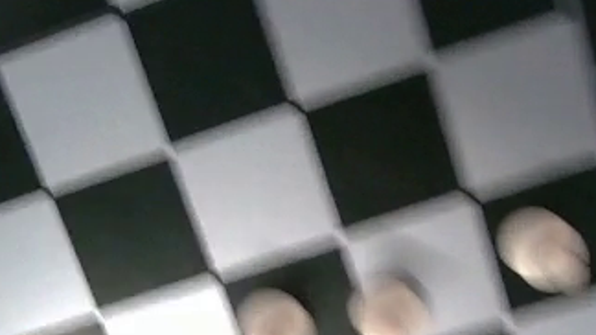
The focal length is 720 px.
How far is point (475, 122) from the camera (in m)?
0.161
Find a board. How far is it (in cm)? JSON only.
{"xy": [118, 87], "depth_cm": 16.3}
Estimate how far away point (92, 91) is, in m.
0.163
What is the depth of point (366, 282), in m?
0.170
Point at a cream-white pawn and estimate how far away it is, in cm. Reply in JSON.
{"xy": [543, 249], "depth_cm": 16.0}
